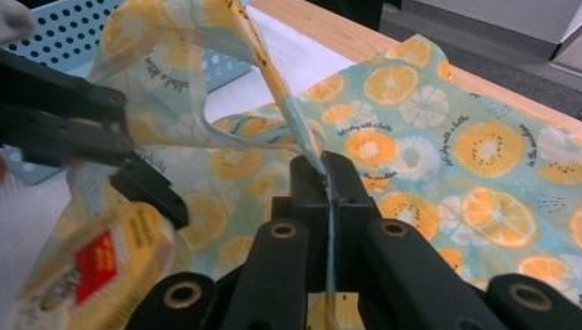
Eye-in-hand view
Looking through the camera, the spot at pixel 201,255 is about 243 millimeters away.
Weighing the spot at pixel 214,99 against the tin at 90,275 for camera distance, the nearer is the tin at 90,275.
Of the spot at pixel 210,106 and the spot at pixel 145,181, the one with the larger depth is the spot at pixel 210,106.
